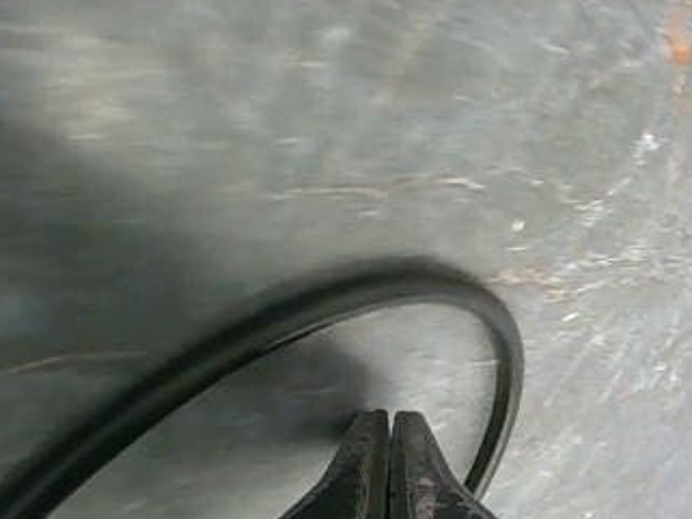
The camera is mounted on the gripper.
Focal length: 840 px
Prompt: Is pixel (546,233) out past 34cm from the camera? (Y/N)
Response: N.

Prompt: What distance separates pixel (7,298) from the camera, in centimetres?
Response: 8cm.

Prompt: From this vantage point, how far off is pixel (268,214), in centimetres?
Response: 10cm.

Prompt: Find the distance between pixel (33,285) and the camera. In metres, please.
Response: 0.08m.

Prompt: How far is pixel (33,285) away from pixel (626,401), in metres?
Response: 0.22m.

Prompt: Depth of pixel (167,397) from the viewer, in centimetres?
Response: 10cm.

